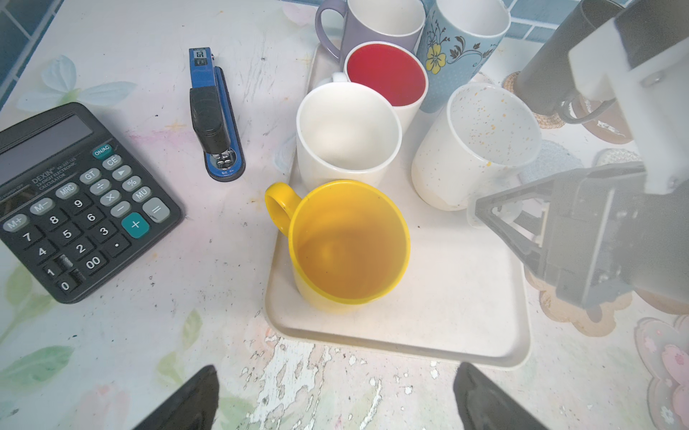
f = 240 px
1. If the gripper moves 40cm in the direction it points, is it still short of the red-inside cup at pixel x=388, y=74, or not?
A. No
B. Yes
A
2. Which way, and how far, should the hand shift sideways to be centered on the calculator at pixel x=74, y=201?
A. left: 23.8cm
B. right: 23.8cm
A
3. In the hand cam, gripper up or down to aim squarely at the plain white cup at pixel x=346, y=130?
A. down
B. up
B
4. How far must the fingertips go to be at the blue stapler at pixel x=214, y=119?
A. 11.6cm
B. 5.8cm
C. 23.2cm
C
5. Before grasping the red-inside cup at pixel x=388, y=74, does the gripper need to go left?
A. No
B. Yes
A
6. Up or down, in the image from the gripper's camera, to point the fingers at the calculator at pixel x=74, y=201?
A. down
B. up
B
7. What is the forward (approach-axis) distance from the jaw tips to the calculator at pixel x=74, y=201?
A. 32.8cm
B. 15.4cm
B
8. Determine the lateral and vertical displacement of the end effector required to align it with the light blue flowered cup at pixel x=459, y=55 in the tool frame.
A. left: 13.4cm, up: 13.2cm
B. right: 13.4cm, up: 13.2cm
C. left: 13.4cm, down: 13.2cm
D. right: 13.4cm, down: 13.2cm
B
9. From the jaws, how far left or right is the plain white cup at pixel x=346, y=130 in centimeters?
Right: 1.3cm
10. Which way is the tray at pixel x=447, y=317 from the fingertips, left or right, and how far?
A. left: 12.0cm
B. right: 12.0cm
B
